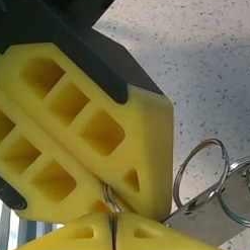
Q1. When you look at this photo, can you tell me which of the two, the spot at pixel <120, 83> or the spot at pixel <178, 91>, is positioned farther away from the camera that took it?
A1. The spot at pixel <178, 91>

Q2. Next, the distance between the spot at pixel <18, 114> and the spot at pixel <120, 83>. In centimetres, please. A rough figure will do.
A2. Approximately 3 cm

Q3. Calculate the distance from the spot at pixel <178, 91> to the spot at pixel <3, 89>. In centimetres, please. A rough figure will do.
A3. Approximately 25 cm

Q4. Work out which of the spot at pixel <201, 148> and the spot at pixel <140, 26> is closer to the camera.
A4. The spot at pixel <201, 148>

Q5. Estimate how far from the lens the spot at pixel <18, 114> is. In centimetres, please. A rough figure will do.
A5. Approximately 11 cm

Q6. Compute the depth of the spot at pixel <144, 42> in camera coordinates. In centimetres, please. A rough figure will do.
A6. Approximately 40 cm

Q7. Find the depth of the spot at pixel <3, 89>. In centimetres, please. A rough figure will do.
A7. Approximately 11 cm

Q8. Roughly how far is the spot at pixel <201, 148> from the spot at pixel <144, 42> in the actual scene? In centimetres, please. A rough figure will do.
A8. Approximately 15 cm

